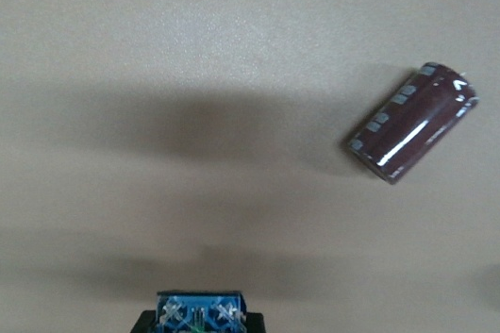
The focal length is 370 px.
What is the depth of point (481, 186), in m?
0.195
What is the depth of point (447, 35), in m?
0.173
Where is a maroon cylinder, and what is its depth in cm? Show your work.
Position in the image: (413, 120)
Edge pixels: (389, 96), (435, 144)
Span in pixels = sqrt((435 - 389)**2 + (144 - 96)**2) = 66 px
True span ~ 3.0 cm
Distance from the camera = focal length * true span / span in pixels = 370 * 3.0 / 66 = 16.8 cm
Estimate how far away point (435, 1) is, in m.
0.169
